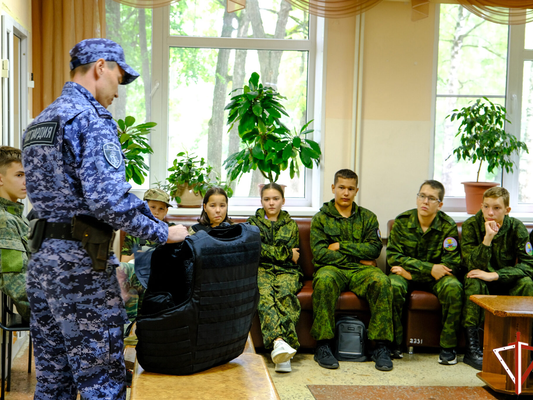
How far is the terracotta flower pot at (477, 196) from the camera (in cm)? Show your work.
Opposite edges: (461, 183), (499, 183)
Actual size ≈ 30.2 cm
Size in pixels = 499 − 461 = 38 px
Focal length ≈ 530 px
Depth = focal length × actual size / size in pixels = 530 × 30.2 / 38 = 421.2 cm
